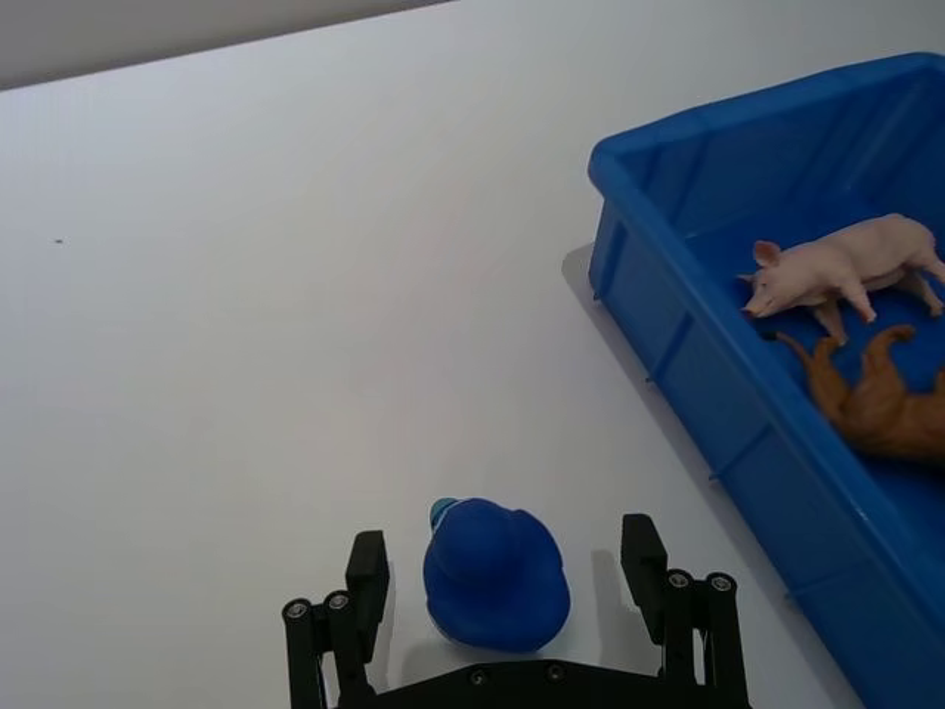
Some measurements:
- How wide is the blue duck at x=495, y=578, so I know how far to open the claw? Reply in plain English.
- Side to side, the width of the blue duck at x=495, y=578 is about 1.8 inches.
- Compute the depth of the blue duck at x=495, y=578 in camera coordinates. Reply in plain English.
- The blue duck at x=495, y=578 appears at a camera distance of 6.4 inches.
